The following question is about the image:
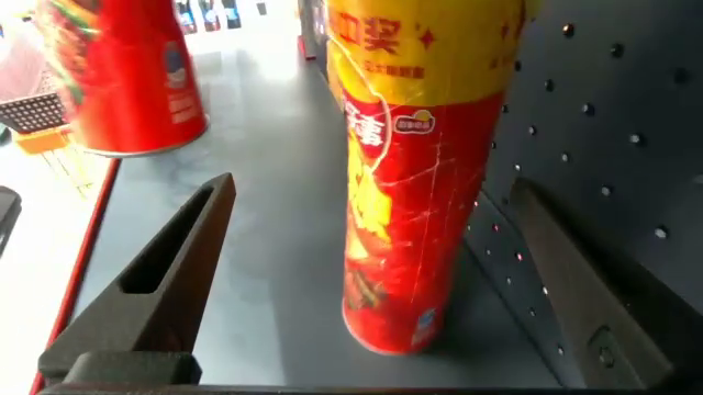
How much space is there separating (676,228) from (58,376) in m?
0.185

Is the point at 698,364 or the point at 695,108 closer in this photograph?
the point at 698,364

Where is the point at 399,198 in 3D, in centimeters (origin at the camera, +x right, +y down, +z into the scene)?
(1.8, 0.0, 12.9)

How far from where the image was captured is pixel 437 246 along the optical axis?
0.487 feet

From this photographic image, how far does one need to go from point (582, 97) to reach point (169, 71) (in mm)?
192

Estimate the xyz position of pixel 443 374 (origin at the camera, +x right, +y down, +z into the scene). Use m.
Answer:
(0.060, 0.112, 0.224)

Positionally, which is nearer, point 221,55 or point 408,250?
point 408,250

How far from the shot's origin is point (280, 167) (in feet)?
1.245

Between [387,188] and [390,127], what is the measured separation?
0.083 feet

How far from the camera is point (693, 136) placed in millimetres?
119

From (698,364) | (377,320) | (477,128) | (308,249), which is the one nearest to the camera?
(698,364)

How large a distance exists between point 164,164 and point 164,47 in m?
0.242

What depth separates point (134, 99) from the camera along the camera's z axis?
0.168 m

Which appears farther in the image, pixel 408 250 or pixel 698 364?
pixel 408 250

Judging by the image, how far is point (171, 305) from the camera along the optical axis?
7.8 centimetres

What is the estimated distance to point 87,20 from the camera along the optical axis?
146 mm

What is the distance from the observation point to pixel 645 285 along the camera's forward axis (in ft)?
0.253

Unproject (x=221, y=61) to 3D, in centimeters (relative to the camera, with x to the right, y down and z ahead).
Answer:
(-20.7, -22.1, 58.2)

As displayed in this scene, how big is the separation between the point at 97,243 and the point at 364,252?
264 millimetres

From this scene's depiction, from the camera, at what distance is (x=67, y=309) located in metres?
0.257

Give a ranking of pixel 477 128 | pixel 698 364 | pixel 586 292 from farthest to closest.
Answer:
pixel 477 128
pixel 586 292
pixel 698 364

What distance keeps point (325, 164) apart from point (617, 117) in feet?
0.904

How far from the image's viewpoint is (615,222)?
0.501 ft
